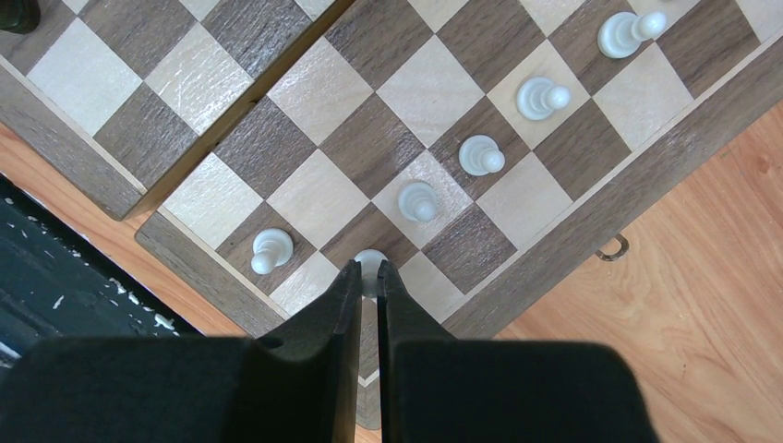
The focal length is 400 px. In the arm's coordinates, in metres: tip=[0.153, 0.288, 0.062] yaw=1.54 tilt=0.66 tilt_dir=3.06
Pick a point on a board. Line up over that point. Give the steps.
Board: pixel (401, 85)
Spot straight below the gripper: (371, 256)
Gap right in the image ≈ 0.011 m
Gap up in the image ≈ 0.068 m
Image right, in the arm's axes = (cos(yaw), sin(yaw)) = (cos(1.54), sin(1.54)) = (0.031, 1.000)
Image up, in the arm's axes = (-sin(yaw), cos(yaw)) = (-1.000, 0.031)
Move = gap right × image right + gap up × image up = 0.011 × (0.031, 1.000) + 0.068 × (-1.000, 0.031) = (-0.068, 0.013) m
Goal = tip + move = (0.153, 0.288) + (-0.068, 0.013) = (0.085, 0.301) m
Length of the move = √((-0.068)² + 0.013²) = 0.069 m
Lined up to begin with (within 0.02 m)? 0.069 ≥ 0.02, so no
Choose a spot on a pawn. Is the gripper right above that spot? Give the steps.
Pawn: pixel (272, 244)
Spot straight below the gripper: (371, 256)
Gap right in the image ≈ -0.039 m
Gap up in the image ≈ 0.009 m
Image right, in the arm's axes = (cos(yaw), sin(yaw)) = (cos(1.54), sin(1.54)) = (0.031, 1.000)
Image up, in the arm's axes = (-sin(yaw), cos(yaw)) = (-1.000, 0.031)
Move = gap right × image right + gap up × image up = -0.039 × (0.031, 1.000) + 0.009 × (-1.000, 0.031) = (-0.010, -0.039) m
Goal = tip + move = (0.153, 0.288) + (-0.010, -0.039) = (0.143, 0.249) m
Length of the move = √((-0.010)² + (-0.039)²) = 0.040 m
Lined up (within 0.02 m)? 0.040 ≥ 0.02, so no
